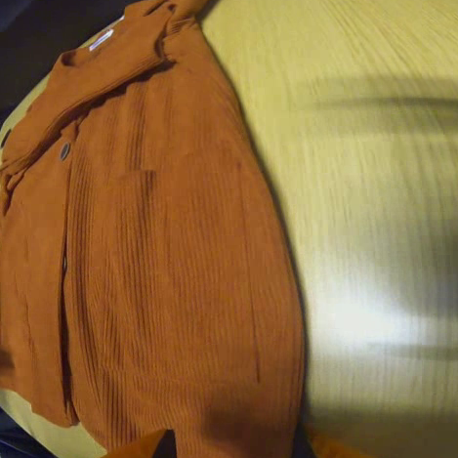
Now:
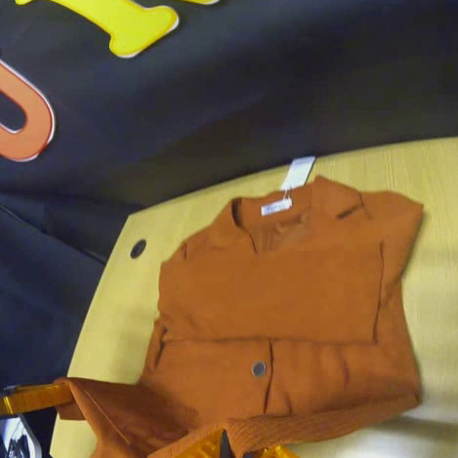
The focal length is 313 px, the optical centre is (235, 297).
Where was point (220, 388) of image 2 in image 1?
[39, 203]
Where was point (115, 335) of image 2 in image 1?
out of view
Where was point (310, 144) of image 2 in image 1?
out of view
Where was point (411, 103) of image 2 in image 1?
out of view
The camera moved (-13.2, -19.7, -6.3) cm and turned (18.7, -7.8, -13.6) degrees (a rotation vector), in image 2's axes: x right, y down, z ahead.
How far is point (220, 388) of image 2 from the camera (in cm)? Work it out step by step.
Match in image 1: (39, 203)
Lens distortion: too large to triangulate
Depth by eye: about 40.3 cm
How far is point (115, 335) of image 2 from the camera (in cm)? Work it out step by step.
Match in image 1: out of view, so can't triangulate
Depth by eye: about 63.1 cm
